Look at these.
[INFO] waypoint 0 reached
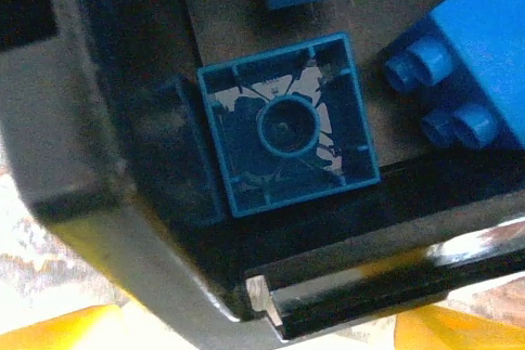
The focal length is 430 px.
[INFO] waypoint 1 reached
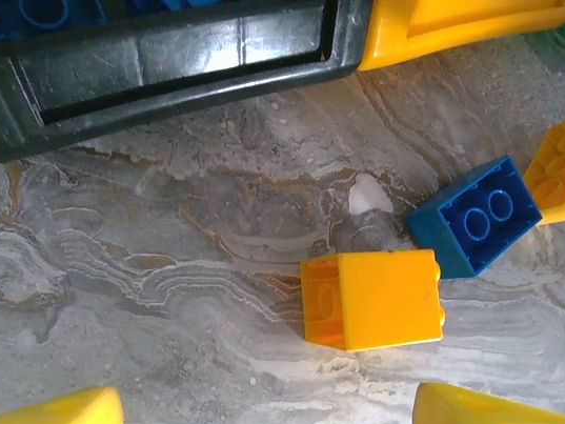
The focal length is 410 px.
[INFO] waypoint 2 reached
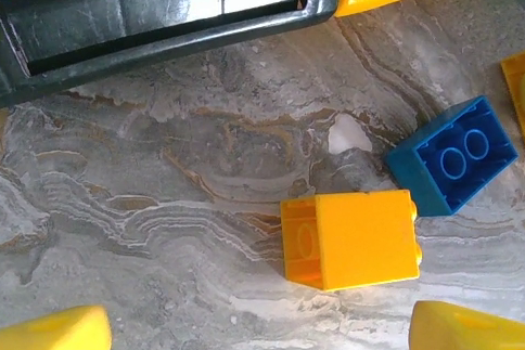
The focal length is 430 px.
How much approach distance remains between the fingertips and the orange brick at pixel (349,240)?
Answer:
Around 0.050 m
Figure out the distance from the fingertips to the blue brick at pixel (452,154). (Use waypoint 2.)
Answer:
Around 0.124 m
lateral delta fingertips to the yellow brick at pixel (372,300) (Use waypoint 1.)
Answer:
Right: 0.035 m
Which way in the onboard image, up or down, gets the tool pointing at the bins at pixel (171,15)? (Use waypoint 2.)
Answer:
Up
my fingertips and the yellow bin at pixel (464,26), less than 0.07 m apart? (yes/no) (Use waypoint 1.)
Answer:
No
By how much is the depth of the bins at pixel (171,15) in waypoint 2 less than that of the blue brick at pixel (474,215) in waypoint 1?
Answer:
0.038 m
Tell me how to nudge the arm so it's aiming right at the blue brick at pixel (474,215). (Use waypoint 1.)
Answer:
Right: 0.086 m, then up: 0.013 m
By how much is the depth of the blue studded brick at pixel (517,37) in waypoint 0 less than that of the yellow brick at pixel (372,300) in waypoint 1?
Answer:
0.058 m
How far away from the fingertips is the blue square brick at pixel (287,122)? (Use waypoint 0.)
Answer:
Around 0.046 m
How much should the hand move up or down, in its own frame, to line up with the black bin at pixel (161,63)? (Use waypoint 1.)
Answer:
Up: 0.070 m
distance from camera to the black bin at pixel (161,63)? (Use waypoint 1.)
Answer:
Around 0.115 m
